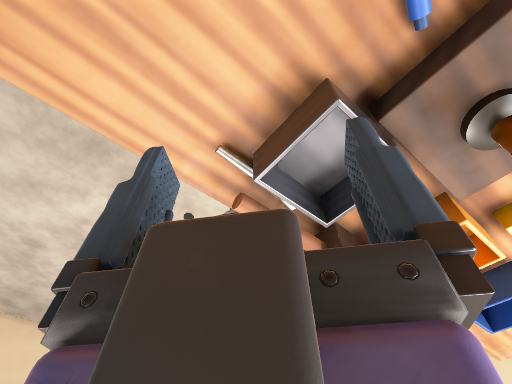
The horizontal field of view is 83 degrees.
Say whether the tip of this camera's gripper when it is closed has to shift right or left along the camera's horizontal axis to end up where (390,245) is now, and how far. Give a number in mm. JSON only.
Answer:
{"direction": "right", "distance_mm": 34}

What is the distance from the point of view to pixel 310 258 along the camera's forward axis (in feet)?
0.237

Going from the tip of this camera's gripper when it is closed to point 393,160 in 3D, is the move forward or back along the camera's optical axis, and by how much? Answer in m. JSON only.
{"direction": "back", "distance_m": 0.046}

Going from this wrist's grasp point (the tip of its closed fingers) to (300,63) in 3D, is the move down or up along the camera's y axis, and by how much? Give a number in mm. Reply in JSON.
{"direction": "up", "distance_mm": 96}

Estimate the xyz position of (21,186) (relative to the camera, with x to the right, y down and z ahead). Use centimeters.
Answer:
(-115.4, -2.7, 141.0)

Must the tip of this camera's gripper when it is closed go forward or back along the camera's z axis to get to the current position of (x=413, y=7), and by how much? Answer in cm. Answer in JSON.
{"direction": "forward", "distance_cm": 6.3}

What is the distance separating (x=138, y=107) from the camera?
0.286 meters

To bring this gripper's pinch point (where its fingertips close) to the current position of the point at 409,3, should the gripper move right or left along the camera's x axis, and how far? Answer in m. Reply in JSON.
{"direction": "right", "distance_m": 0.118}

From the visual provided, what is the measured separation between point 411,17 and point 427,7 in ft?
0.038

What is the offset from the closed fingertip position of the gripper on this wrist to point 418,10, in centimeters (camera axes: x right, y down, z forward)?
(12.5, -11.9, 6.3)

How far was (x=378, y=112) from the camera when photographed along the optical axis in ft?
0.884

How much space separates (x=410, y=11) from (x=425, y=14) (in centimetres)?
1.1

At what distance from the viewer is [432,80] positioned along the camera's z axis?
0.787 feet

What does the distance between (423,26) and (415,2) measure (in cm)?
2.1

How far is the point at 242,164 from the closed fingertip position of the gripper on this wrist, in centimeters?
16.0

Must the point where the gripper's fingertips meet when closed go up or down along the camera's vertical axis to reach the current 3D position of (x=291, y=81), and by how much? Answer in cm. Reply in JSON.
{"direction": "up", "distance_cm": 8.4}

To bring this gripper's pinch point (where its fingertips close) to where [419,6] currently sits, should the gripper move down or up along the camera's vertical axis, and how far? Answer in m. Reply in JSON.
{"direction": "up", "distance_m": 0.121}

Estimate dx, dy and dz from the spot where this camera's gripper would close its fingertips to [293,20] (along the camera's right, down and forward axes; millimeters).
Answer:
(31, -122, 81)

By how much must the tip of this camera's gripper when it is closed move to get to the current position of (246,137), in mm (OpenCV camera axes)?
(-10, -38, 152)

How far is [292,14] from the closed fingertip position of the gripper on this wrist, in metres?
0.150
